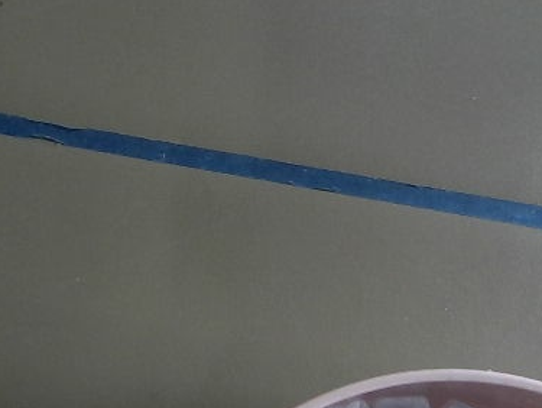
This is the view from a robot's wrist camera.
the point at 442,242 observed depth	30 centimetres
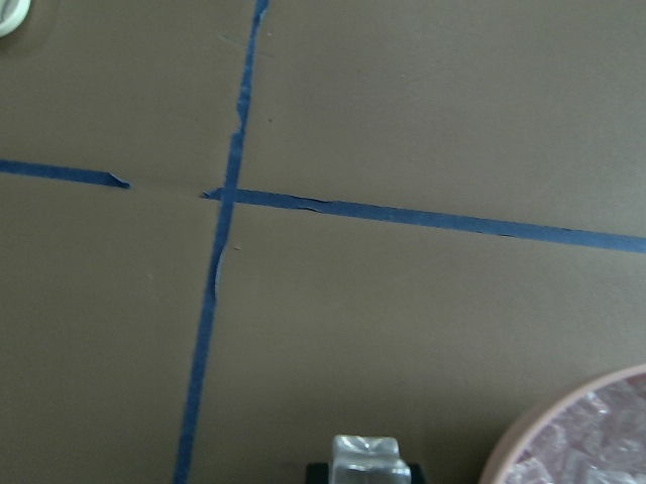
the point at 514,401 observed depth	29 centimetres
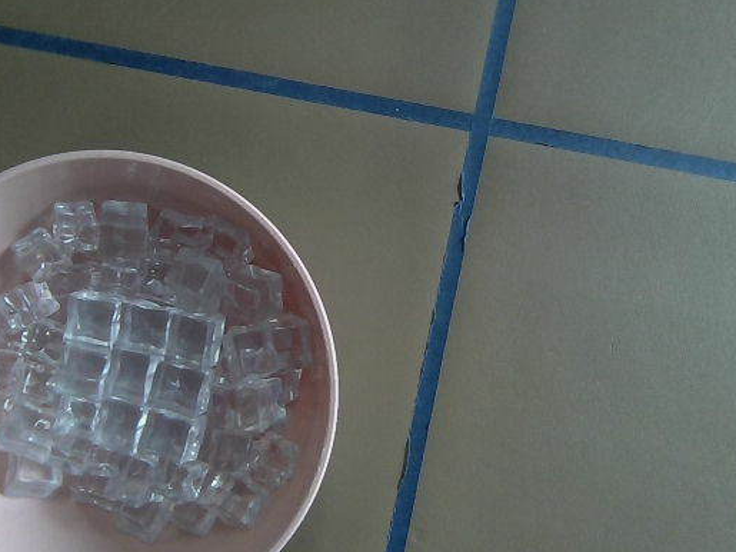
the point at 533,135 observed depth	37 centimetres
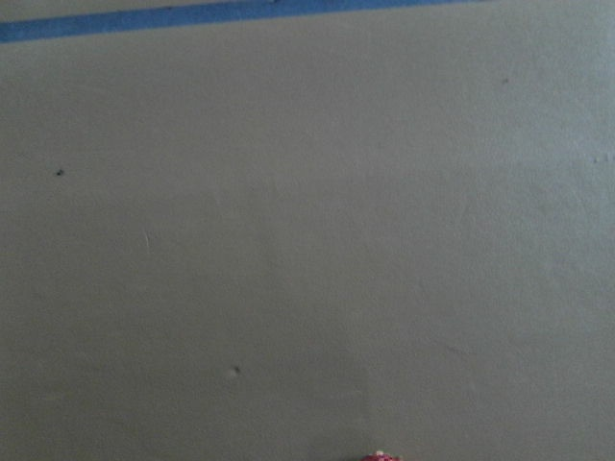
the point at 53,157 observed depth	19 centimetres
